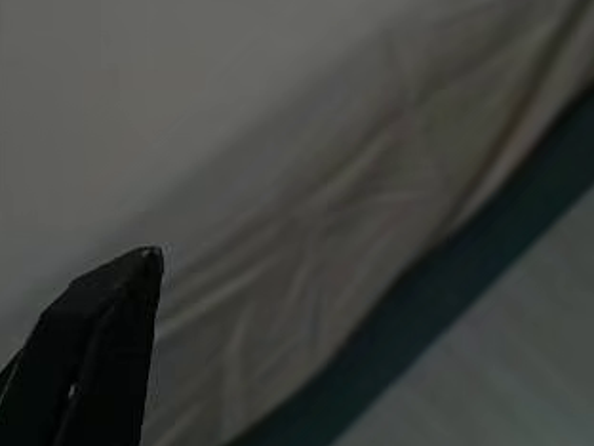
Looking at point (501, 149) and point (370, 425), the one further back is point (370, 425).
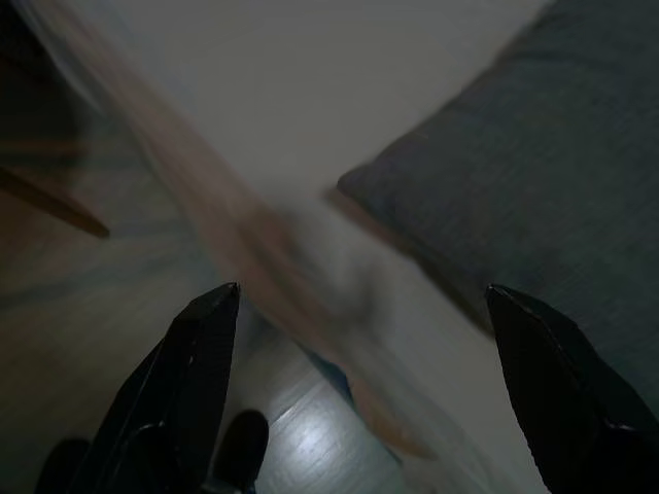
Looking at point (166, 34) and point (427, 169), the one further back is point (166, 34).
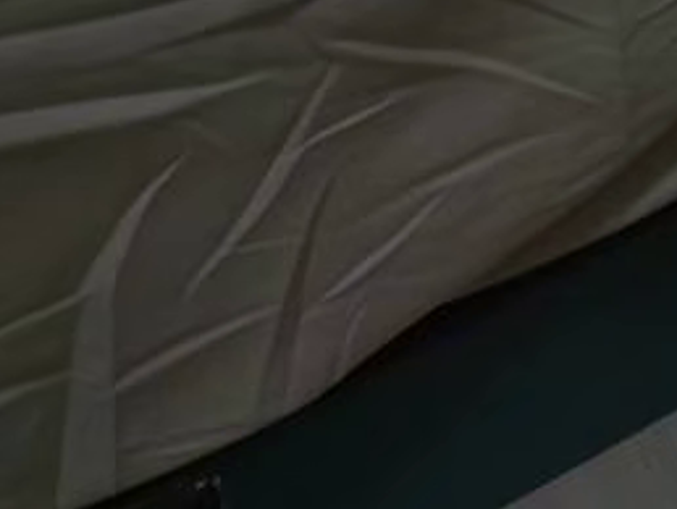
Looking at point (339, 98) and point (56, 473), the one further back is point (56, 473).
